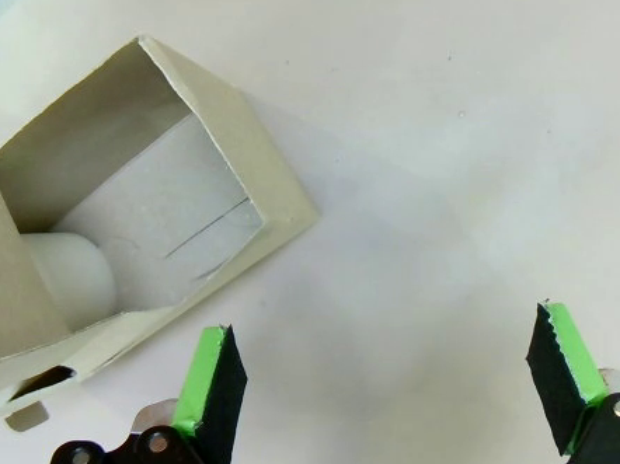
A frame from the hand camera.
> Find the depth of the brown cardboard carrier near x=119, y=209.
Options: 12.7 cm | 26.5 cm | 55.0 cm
26.5 cm
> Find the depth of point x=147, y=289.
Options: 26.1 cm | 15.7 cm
26.1 cm
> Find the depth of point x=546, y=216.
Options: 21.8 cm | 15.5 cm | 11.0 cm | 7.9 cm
21.8 cm
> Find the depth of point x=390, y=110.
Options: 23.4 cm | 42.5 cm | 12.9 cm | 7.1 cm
23.4 cm
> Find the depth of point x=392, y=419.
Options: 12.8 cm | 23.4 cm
23.4 cm
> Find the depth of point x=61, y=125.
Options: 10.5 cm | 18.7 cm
18.7 cm
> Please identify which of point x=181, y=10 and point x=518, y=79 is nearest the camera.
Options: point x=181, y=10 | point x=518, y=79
point x=518, y=79
